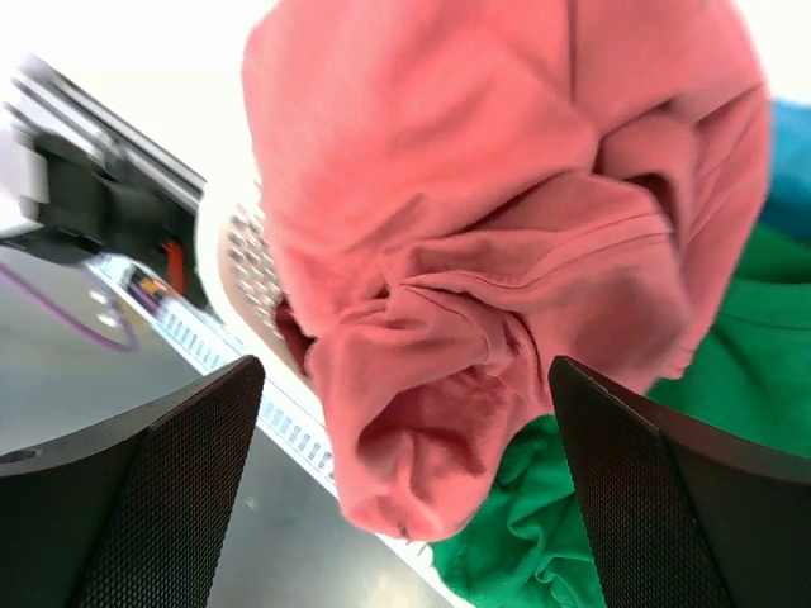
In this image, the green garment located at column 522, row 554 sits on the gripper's right.
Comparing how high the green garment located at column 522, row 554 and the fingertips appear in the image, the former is lower.
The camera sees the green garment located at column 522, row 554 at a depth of 9 inches.
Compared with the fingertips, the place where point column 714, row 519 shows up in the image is lower.
